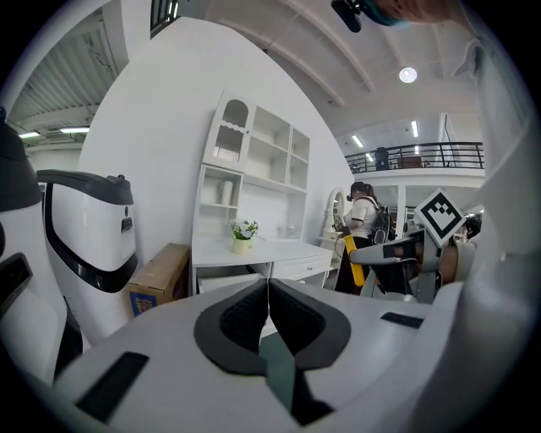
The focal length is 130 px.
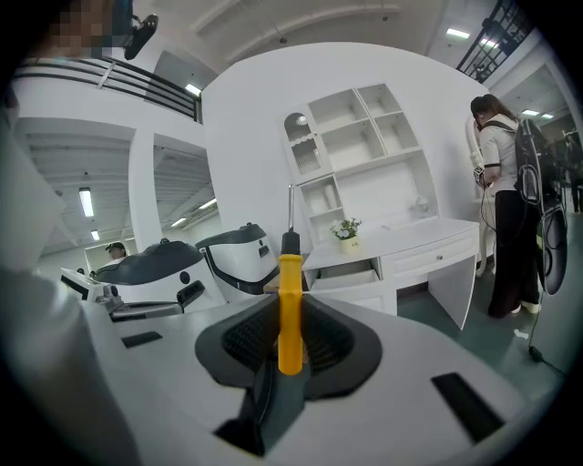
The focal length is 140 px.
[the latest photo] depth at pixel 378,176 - 100.1 centimeters
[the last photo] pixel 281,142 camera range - 123.8 centimeters
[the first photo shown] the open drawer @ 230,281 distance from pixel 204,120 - 125.5 centimeters
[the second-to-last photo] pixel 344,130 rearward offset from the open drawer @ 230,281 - 347.0 centimeters
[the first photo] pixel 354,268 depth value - 18.2 centimeters
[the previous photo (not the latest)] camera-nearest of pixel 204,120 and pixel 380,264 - pixel 380,264
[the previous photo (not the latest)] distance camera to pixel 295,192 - 130.9 centimeters
